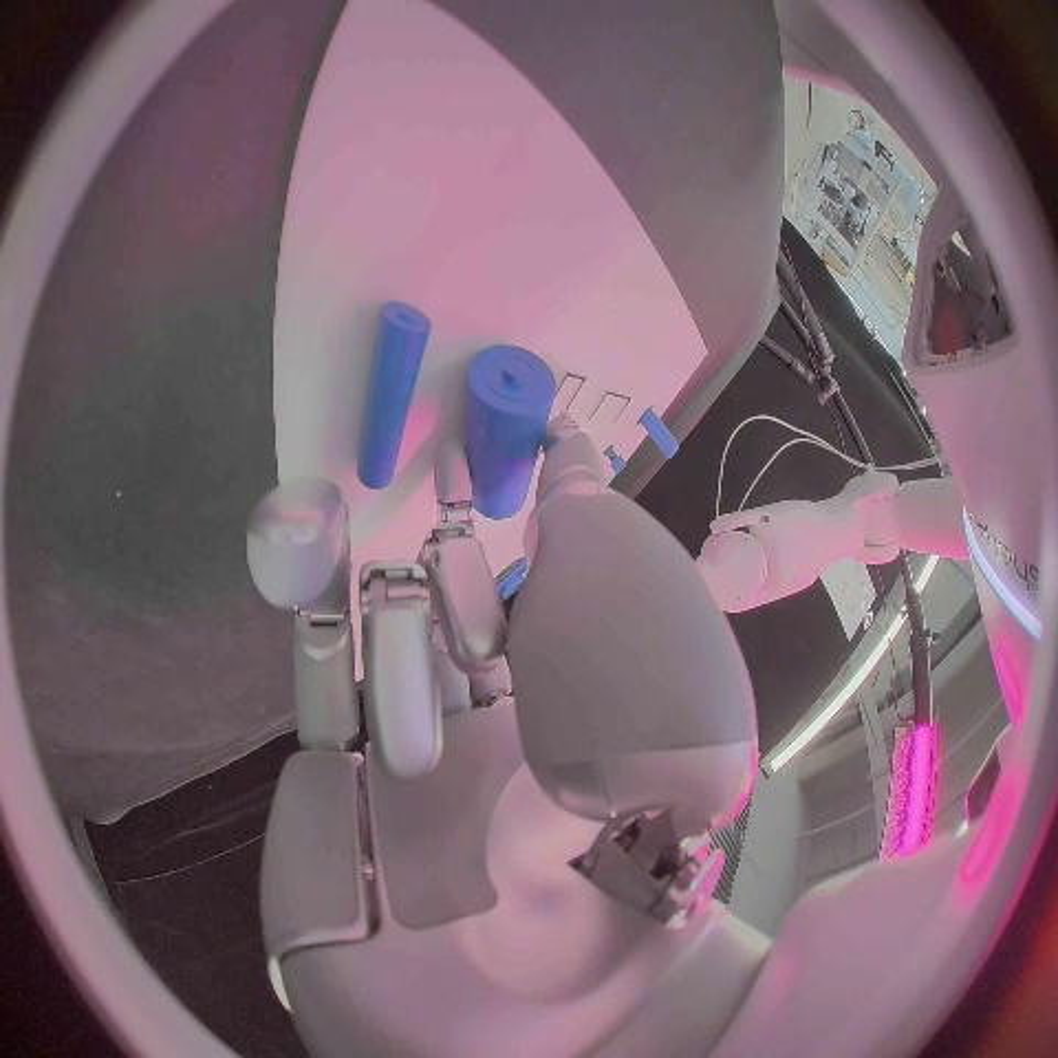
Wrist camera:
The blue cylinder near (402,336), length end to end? 4.9 cm or so.
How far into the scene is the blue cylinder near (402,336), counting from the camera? I'd estimate 6.6 cm.
